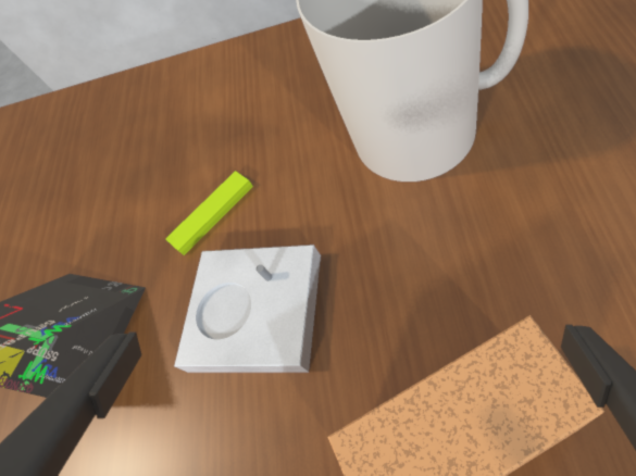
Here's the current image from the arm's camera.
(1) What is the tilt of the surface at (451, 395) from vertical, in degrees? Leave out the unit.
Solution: 90
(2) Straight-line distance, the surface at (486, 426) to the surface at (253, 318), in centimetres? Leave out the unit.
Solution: 13
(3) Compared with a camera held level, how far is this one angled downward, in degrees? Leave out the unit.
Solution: 57
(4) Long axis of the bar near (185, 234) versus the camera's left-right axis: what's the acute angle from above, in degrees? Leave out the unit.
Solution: 46
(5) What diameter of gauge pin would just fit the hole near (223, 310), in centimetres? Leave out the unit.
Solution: 3
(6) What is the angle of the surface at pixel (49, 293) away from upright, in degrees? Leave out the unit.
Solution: 45
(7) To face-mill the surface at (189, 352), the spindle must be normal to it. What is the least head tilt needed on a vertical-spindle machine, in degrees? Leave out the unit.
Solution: 0
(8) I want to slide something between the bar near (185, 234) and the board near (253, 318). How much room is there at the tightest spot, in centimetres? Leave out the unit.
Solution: 2
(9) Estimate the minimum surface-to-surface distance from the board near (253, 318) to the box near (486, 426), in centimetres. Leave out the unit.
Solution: 4
